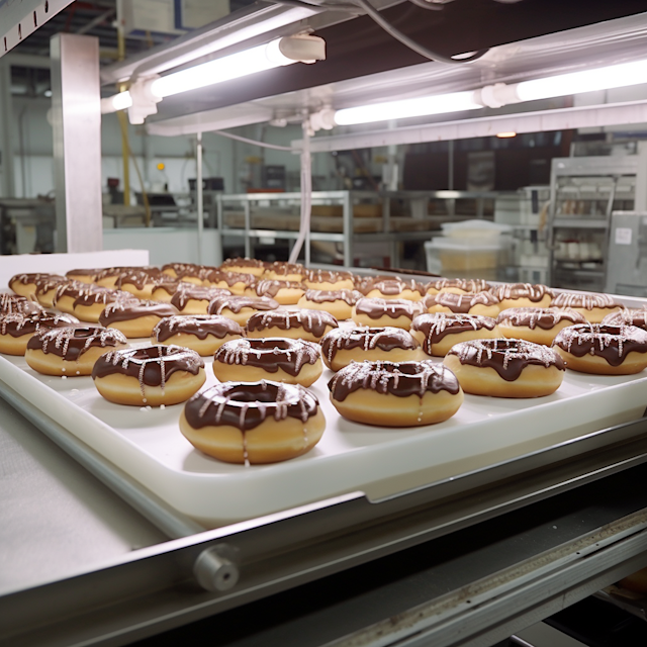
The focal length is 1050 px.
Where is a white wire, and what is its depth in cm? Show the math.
Position in the image: (304, 194)
Opposite edges: (295, 262), (307, 120)
Size in pixels = √((307 − 295)² + (262 − 120)²) = 143 px
Actual size ≈ 30.1 cm
Depth = focal length × actual size / size in pixels = 1050 × 30.1 / 143 = 221.0 cm
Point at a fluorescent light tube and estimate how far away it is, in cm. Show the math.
Position in the image: (222, 70)
Opposite edges: (151, 90), (297, 60)
Size in pixels = √((297 − 151)² + (90 − 60)²) = 149 px
Actual size ≈ 21.0 cm
Depth = focal length × actual size / size in pixels = 1050 × 21.0 / 149 = 148.0 cm
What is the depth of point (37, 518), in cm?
105.5
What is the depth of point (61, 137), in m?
2.082
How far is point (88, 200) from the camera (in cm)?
211.9
